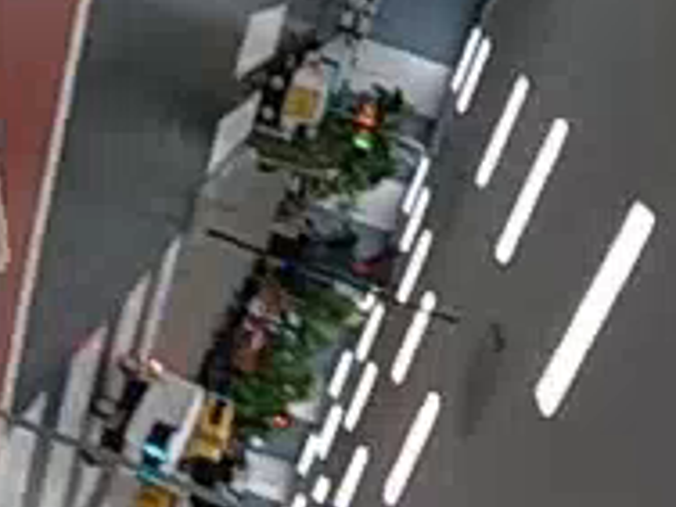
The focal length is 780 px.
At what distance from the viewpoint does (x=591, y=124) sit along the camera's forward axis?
5753mm

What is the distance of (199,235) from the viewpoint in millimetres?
7189

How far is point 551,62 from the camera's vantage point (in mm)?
7735

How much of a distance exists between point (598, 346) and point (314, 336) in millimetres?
8369

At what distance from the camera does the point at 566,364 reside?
452.4 cm

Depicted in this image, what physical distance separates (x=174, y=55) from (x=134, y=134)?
1.888ft

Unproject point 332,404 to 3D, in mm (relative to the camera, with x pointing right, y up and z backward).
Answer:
(-120, -2391, -12395)

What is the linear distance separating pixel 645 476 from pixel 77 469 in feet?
12.967

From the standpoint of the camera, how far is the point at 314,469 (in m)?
12.204

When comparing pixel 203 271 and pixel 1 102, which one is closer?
pixel 1 102

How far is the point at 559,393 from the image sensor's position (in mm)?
4497

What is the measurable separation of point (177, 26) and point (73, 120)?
51.79 inches

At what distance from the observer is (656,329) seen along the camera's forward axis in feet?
12.017

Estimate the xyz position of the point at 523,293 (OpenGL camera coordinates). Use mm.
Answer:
(1342, -292, -5927)

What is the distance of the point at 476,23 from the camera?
13874 mm

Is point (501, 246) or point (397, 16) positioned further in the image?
point (397, 16)

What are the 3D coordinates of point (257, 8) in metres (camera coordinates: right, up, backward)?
(-0.690, 2.046, -6.484)

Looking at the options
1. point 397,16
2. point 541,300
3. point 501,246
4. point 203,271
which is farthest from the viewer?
point 397,16

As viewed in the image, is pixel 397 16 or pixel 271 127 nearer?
pixel 271 127

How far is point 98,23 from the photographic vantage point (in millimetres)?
3190

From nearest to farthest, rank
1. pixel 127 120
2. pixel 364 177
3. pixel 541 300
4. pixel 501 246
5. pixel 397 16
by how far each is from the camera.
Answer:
pixel 127 120
pixel 541 300
pixel 501 246
pixel 364 177
pixel 397 16

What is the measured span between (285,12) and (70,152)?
16.772 ft

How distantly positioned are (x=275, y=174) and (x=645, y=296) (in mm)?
7017
